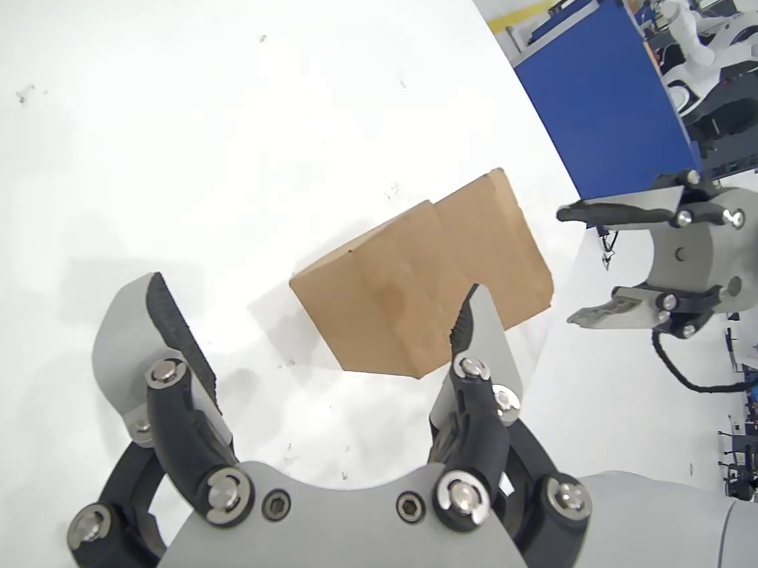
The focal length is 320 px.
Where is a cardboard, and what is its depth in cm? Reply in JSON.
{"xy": [386, 295], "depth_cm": 16.6}
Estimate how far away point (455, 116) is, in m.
0.38
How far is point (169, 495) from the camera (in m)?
0.17
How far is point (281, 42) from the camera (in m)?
0.26
